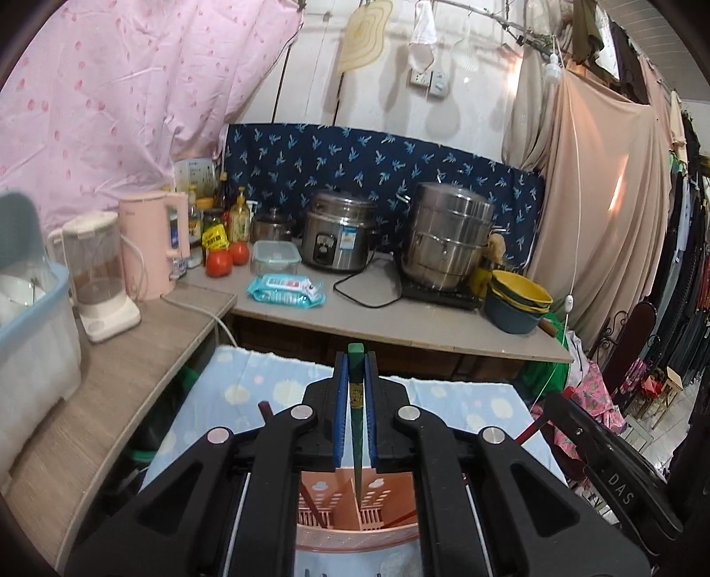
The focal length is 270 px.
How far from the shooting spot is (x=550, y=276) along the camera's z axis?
1012 millimetres

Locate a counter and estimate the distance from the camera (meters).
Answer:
[400, 320], 0.732 meters

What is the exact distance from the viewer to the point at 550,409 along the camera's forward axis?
139 mm

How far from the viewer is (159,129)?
581mm

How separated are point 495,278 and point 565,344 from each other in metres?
0.469

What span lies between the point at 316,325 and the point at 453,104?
3.726ft

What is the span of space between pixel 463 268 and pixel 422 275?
0.448ft

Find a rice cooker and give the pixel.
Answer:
[339, 237]

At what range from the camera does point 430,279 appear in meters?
0.849

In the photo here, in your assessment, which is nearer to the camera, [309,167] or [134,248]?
[134,248]

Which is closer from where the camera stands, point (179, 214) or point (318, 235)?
point (179, 214)

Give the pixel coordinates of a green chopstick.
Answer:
(356, 421)

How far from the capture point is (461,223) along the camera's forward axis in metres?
0.751

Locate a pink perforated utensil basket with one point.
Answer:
[355,536]

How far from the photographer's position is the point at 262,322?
27.19 inches

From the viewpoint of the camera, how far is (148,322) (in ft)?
1.476

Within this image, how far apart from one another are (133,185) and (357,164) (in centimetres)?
83.1

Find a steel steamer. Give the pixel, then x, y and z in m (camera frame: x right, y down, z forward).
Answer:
(451, 235), at (0.283, -0.158, 0.768)

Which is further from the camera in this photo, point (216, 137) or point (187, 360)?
point (216, 137)

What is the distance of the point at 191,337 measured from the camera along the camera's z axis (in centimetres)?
45.5

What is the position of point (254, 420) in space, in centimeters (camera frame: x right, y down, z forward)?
(-15.8, 20.7, 37.0)

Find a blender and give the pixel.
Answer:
(100,275)

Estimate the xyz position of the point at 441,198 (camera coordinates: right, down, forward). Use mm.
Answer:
(253, -265, 746)
